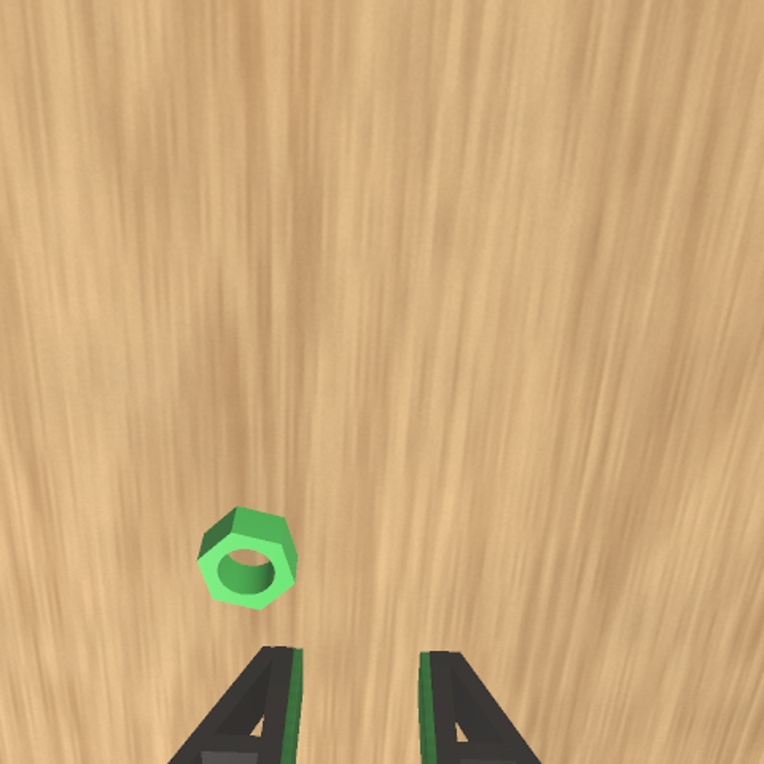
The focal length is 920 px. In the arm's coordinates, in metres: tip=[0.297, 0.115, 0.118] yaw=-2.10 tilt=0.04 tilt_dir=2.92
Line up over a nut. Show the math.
Nut: at (242, 576)
Spot straight below the gripper: (363, 371)
Gap right in the image ≈ -0.027 m
Gap up in the image ≈ -0.051 m
Image right, in the arm's axes = (cos(yaw), sin(yaw)) = (cos(-2.10), sin(-2.10)) = (-0.505, -0.863)
Image up, in the arm's axes = (-sin(yaw), cos(yaw)) = (0.863, -0.505)
Move = gap right × image right + gap up × image up = -0.027 × (-0.505, -0.863) + (-0.051) × (0.863, -0.505) = (-0.030, 0.049) m
Goal = tip + move = (0.297, 0.115) + (-0.030, 0.049) = (0.267, 0.164) m
Distance to move = √((-0.030)² + 0.049²) = 0.057 m
Already lined up (within 0.02 m)? 0.057 ≥ 0.02, so no
